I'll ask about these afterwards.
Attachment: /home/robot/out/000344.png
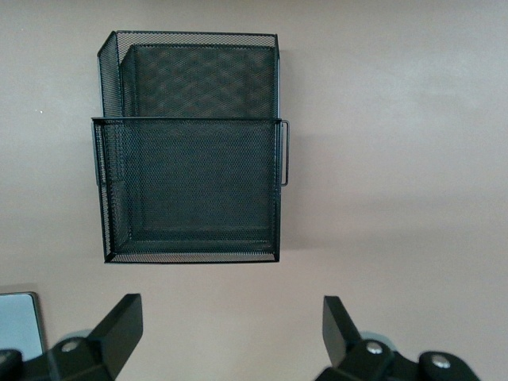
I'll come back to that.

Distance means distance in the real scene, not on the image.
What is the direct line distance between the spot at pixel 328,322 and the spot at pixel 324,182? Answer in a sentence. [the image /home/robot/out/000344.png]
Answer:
The spot at pixel 324,182 lies at a distance from the spot at pixel 328,322 of about 45.5 cm.
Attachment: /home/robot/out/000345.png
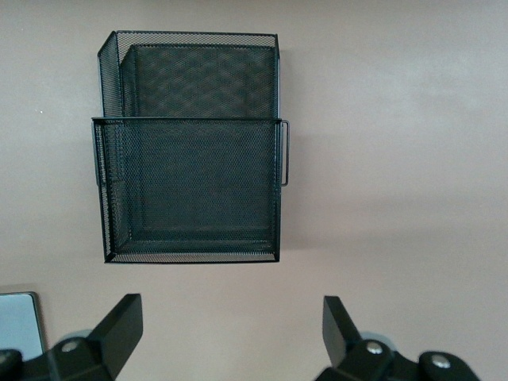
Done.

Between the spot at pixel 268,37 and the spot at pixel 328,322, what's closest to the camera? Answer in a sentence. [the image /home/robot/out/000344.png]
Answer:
Comparing how far the spot at pixel 268,37 and the spot at pixel 328,322 are from the camera, the nearer is the spot at pixel 328,322.
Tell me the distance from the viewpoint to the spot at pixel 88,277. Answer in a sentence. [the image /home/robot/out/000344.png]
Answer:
The estimated depth of the spot at pixel 88,277 from the camera is 58.7 cm.
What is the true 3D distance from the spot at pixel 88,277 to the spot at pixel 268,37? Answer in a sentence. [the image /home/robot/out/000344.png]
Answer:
The real-world distance between the spot at pixel 88,277 and the spot at pixel 268,37 is approximately 55.4 cm.
